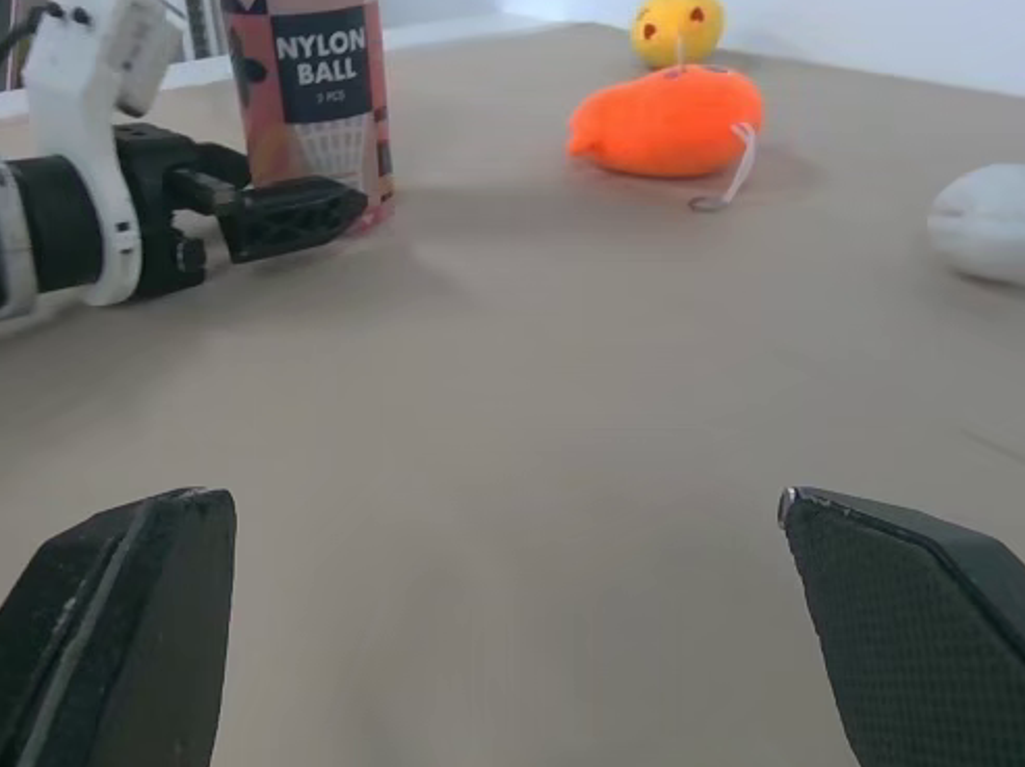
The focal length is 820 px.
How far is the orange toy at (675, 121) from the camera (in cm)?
43.7
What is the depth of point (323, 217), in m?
0.348
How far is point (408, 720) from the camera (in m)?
0.166
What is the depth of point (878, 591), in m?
0.082
